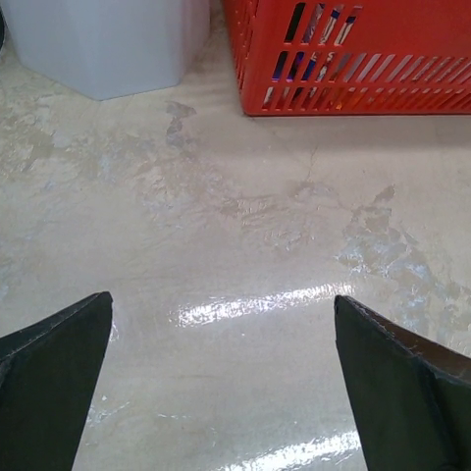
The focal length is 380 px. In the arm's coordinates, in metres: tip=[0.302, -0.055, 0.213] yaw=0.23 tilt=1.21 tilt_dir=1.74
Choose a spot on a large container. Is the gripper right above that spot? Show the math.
Large container: at (104, 48)
Spot straight below the gripper: (192, 347)
Gap right in the picture ≈ -0.096 m
Gap up in the picture ≈ 0.253 m
Picture right, in the arm's axes = (cos(yaw), sin(yaw)) = (cos(0.23), sin(0.23)) = (0.974, 0.228)
Picture up, in the arm's axes = (-sin(yaw), cos(yaw)) = (-0.228, 0.974)
Move = gap right × picture right + gap up × picture up = -0.096 × (0.974, 0.228) + 0.253 × (-0.228, 0.974) = (-0.151, 0.225) m
Goal = tip + move = (0.302, -0.055) + (-0.151, 0.225) = (0.151, 0.170) m
Length of the move = √((-0.151)² + 0.225²) = 0.271 m
Lined up (within 0.02 m)? 0.271 ≥ 0.02, so no
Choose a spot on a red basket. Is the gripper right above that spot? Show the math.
Red basket: at (311, 56)
Spot straight below the gripper: (192, 347)
Gap right in the picture ≈ 0.085 m
Gap up in the picture ≈ 0.234 m
Picture right, in the arm's axes = (cos(yaw), sin(yaw)) = (cos(0.23), sin(0.23)) = (0.974, 0.228)
Picture up, in the arm's axes = (-sin(yaw), cos(yaw)) = (-0.228, 0.974)
Move = gap right × picture right + gap up × picture up = 0.085 × (0.974, 0.228) + 0.234 × (-0.228, 0.974) = (0.029, 0.247) m
Goal = tip + move = (0.302, -0.055) + (0.029, 0.247) = (0.331, 0.192) m
Length of the move = √(0.029² + 0.247²) = 0.249 m
Lined up (within 0.02 m)? 0.249 ≥ 0.02, so no
